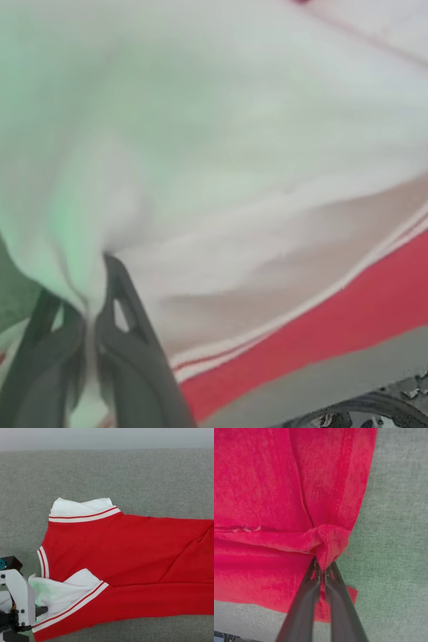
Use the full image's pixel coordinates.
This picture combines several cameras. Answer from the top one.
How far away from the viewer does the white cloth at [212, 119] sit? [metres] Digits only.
0.099
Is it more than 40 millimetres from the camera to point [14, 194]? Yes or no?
yes
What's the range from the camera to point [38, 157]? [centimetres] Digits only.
8.4
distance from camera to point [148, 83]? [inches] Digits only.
3.5
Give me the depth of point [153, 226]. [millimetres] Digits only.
108
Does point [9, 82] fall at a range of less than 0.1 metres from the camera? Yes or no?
yes
